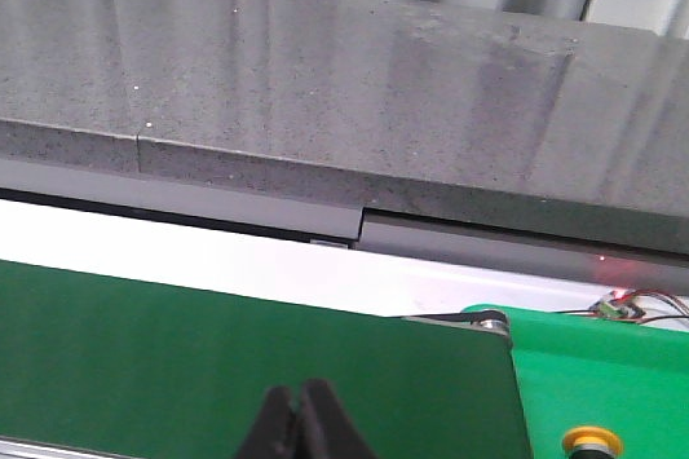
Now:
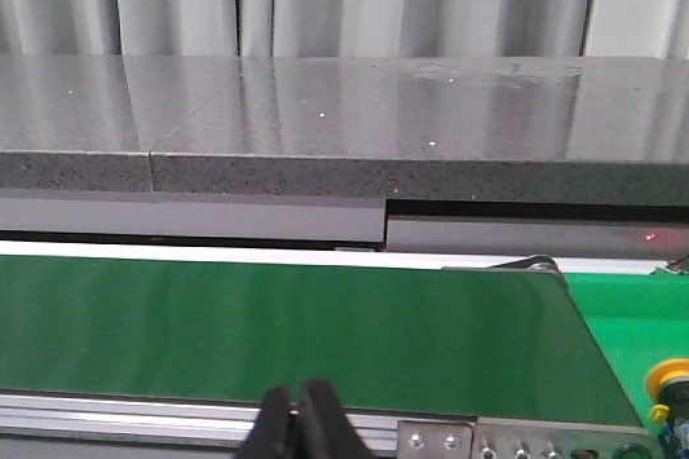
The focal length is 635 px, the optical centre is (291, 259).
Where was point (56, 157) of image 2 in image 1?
[42, 129]
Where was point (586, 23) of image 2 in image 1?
out of view
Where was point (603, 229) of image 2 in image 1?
[560, 252]
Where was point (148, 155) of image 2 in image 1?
[135, 139]
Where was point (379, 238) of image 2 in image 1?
[354, 236]
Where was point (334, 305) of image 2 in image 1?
[301, 357]
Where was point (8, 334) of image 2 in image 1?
[3, 368]
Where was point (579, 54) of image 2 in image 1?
[581, 15]
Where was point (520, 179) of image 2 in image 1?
[491, 205]
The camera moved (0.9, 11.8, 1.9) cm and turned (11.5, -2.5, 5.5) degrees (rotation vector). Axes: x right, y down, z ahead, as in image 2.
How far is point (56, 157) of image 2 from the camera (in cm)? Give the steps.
Same point in image 1: (42, 129)
Lens distortion: small
Without the rotation = (42, 129) rotated by (-11.5, 2.5, -5.5) degrees = (72, 281)
Shift in y = 281 - 157 = 124 px
Pixels from centre = 281 - 259 = 22 px
Depth = (focal length * move down - pixels from centre * move ahead) / shift = (635 * 11.8 - 22 * 1.9) / 124 = (7493 - 41.8) / 124 = 7451.2 / 124 = 60.1 cm
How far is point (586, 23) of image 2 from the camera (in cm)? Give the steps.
Same point in image 1: out of view, so can't triangulate
Depth by eye ~ 105.1 cm
